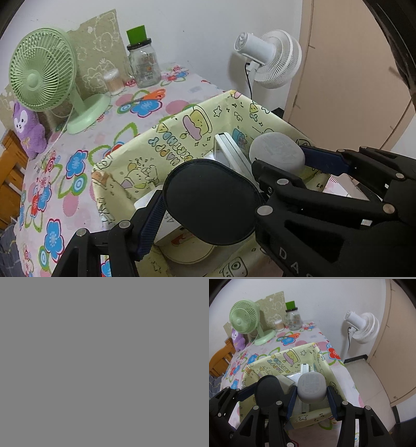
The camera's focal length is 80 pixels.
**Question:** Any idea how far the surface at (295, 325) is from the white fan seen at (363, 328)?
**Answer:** The white fan seen at (363, 328) lies at a distance from the surface at (295, 325) of about 47.4 centimeters.

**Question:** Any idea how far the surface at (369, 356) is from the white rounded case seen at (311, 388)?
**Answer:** The white rounded case seen at (311, 388) lies at a distance from the surface at (369, 356) of about 129.5 centimeters.

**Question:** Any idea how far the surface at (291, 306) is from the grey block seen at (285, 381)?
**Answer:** The grey block seen at (285, 381) lies at a distance from the surface at (291, 306) of about 39.1 centimeters.

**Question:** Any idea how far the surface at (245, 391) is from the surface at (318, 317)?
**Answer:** The surface at (318, 317) lies at a distance from the surface at (245, 391) of about 63.6 centimeters.

